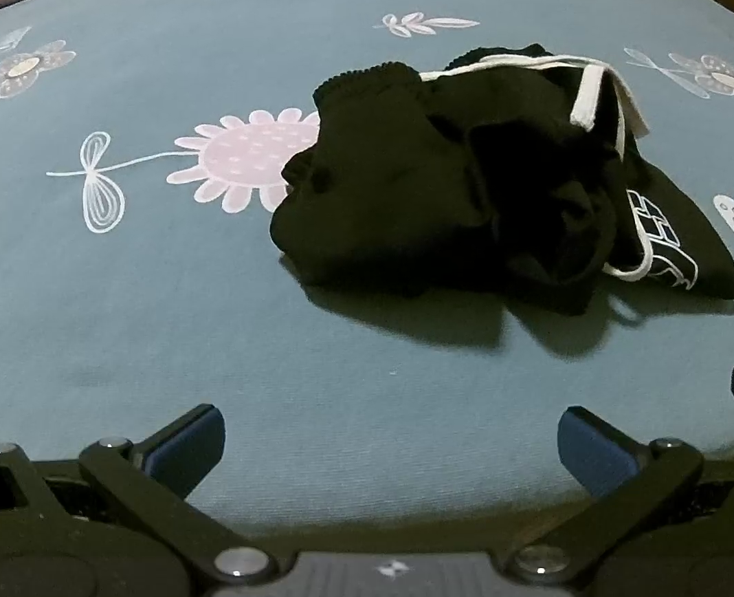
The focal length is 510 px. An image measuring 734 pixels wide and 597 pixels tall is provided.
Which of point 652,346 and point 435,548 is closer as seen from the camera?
point 435,548

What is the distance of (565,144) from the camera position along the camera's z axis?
22.0cm

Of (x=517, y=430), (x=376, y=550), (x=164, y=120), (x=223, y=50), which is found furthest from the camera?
(x=223, y=50)

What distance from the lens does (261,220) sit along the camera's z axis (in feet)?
1.064

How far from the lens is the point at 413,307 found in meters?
0.279

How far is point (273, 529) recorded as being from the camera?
0.205 m

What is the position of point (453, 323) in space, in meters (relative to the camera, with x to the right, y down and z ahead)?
(0.046, 0.013, 0.272)

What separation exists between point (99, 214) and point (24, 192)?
10.1 cm

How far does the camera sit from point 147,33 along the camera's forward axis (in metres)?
0.567

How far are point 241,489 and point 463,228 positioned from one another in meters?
0.154

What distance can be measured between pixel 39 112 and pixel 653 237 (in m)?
0.577

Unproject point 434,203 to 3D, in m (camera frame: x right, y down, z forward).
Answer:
(0.030, -0.043, 0.228)

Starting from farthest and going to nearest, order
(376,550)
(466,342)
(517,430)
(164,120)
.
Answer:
(164,120) → (466,342) → (517,430) → (376,550)

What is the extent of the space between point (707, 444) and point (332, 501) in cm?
19.4

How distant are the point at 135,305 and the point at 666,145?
0.440m

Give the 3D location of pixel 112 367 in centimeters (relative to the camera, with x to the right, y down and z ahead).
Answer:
(-13.9, 3.8, 25.4)

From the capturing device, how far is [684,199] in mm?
291

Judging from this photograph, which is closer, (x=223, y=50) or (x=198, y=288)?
(x=198, y=288)

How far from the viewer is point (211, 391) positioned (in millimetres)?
247

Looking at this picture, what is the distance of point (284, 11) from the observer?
58.2 centimetres

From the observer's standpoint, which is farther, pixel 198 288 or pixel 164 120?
pixel 164 120

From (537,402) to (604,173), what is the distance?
12.8cm

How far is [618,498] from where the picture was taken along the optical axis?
0.071 meters
